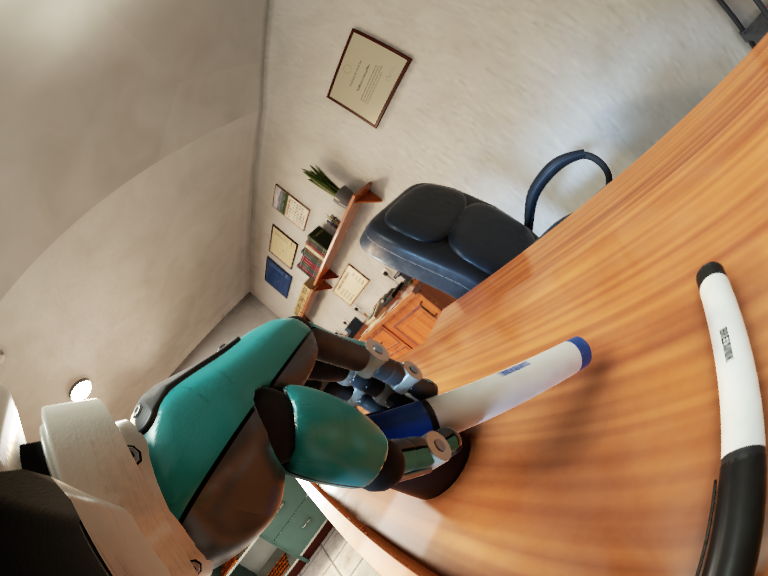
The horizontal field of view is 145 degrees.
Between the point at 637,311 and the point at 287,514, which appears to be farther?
the point at 287,514

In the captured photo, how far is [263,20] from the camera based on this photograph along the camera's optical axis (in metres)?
1.39

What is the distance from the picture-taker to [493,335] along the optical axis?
0.29m

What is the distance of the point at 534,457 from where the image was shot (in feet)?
0.43

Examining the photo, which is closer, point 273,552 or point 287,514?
point 287,514

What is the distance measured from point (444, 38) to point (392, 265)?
4.101ft

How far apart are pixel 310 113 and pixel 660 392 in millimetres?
2287

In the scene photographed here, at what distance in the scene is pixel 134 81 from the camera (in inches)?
37.92

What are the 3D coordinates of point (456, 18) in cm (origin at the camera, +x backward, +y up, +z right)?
(-103.1, 130.7, 35.2)

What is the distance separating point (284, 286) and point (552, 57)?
12.472 feet

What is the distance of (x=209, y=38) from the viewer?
1.18 meters

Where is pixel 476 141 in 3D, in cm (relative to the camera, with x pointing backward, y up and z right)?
(-147.4, 80.1, 50.6)

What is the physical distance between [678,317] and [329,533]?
2.65 meters

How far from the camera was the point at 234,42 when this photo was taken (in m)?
1.35

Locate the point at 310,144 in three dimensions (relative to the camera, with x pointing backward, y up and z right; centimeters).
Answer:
(-207.3, 108.4, -55.5)

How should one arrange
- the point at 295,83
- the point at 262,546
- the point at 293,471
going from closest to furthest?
the point at 293,471 < the point at 295,83 < the point at 262,546

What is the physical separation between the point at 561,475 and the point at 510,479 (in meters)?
0.04

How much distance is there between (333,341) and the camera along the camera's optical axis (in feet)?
0.30

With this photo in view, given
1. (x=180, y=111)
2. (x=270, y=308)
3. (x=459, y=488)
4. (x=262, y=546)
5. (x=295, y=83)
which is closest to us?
(x=459, y=488)

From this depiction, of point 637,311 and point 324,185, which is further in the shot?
point 324,185

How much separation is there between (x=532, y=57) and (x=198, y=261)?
10.802 feet

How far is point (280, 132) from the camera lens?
2.12m

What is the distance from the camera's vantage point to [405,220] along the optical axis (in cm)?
86.7
